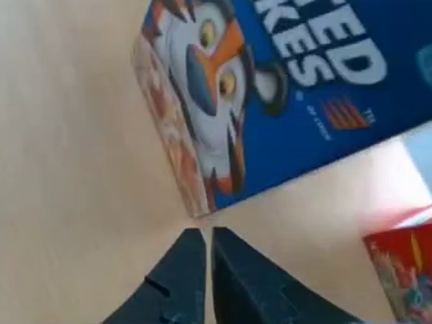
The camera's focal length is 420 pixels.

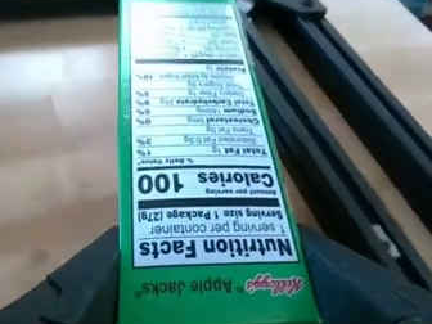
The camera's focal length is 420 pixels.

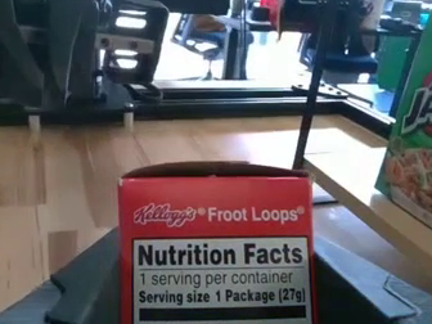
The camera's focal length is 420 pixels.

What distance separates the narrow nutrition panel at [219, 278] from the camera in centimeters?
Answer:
8.5
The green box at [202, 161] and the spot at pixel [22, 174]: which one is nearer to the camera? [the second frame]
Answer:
green box at [202, 161]
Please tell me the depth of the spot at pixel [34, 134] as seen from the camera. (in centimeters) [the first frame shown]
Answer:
15.0
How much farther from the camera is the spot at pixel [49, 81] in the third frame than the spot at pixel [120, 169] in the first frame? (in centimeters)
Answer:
3.6
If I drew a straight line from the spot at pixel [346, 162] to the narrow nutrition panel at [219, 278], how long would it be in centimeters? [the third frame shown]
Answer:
27.4
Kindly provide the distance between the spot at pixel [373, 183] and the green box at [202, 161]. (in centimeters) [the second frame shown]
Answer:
13.6
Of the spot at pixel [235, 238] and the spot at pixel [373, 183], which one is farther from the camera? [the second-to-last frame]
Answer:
spot at pixel [373, 183]
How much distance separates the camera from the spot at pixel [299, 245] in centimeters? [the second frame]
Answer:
9.5
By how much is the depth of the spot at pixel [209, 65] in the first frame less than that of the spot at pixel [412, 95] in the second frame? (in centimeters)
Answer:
15.7
